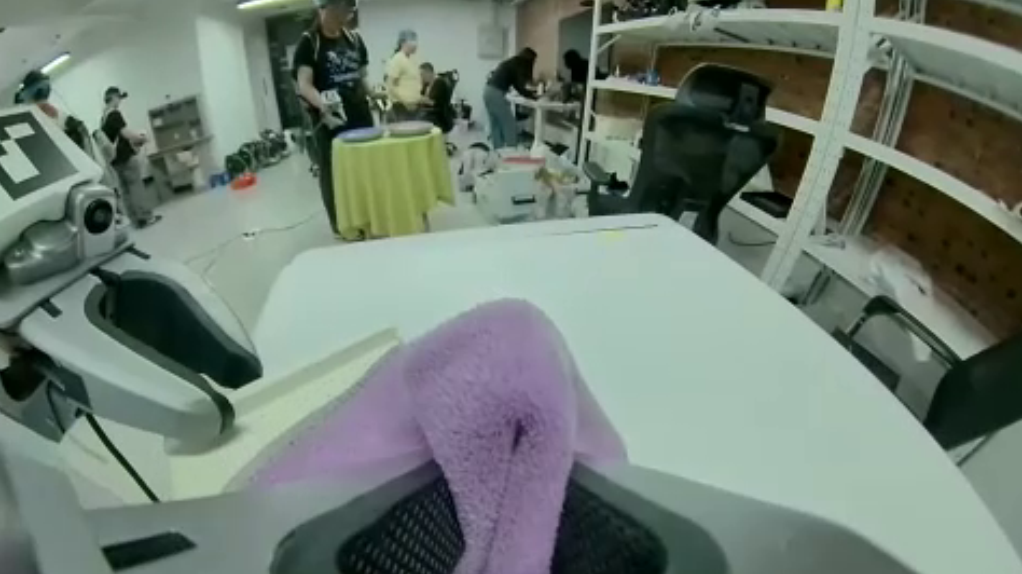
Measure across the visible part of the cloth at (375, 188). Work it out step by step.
Actual size ~ 66.0 cm
Edges: (332, 194), (450, 178)
Apparent size = sqrt((450 - 332)**2 + (194 - 178)**2) = 119 px
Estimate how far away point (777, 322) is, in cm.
31.5
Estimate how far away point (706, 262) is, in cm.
42.0
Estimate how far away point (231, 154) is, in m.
3.537
